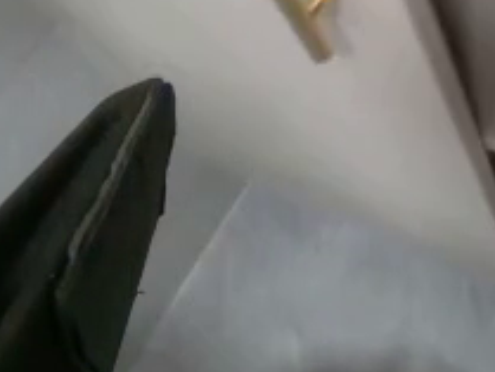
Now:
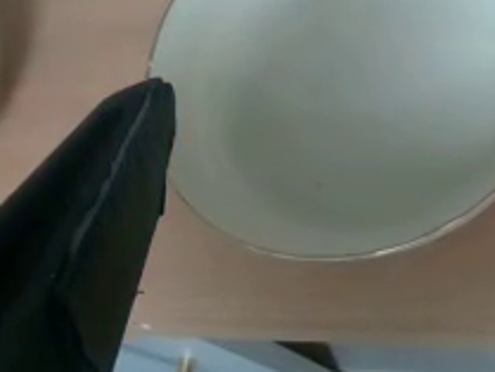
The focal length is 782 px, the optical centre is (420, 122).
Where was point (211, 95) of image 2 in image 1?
out of view
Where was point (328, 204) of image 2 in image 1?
out of view
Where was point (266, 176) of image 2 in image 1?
out of view
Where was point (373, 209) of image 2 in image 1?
out of view
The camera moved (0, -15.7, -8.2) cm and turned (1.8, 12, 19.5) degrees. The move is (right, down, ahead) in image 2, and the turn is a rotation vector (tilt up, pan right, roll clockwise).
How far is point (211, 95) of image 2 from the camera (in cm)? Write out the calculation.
Match in image 1: out of view, so can't triangulate
Estimated depth ≈ 28.0 cm
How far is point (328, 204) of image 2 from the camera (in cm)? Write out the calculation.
Match in image 1: out of view, so can't triangulate
Estimated depth ≈ 25.0 cm
